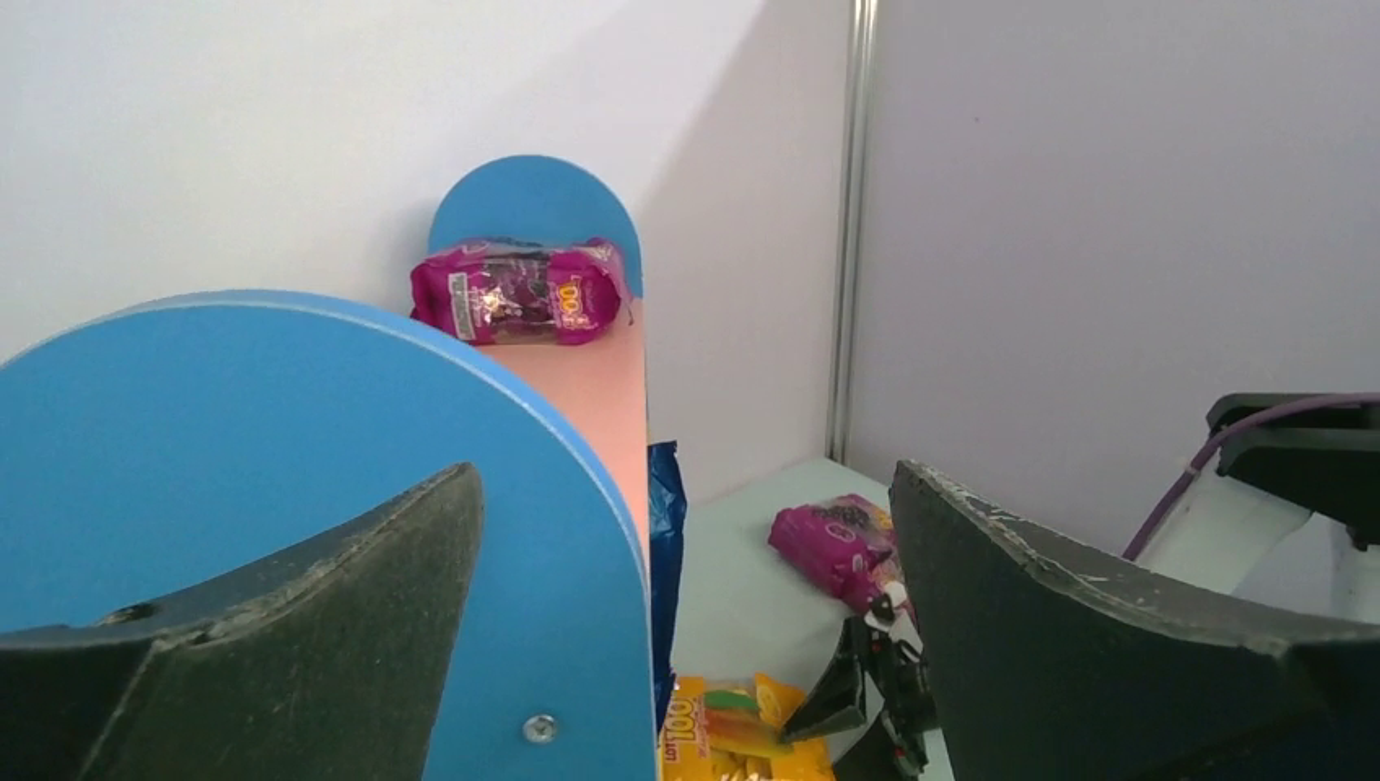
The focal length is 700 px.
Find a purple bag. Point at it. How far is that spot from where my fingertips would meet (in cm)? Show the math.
Where the fingertips would meet: pixel (686, 477), depth: about 14.9 cm
Purple bag: pixel (505, 292), depth: about 53.3 cm
Ahead = object depth - fingertip depth = 53.3 - 14.9 = 38.4 cm
Right of the fingertips: about -14.2 cm
Down from the fingertips: about -9.5 cm
Total distance = sqrt(ahead^2 + right^2 + down^2) = sqrt(38.4^2 + (-14.2)^2 + (-9.5)^2) = 42.0 cm
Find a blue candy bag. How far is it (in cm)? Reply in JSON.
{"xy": [672, 544], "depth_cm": 43.0}
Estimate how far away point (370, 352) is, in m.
0.169
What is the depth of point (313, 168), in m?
0.646
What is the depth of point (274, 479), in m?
0.178
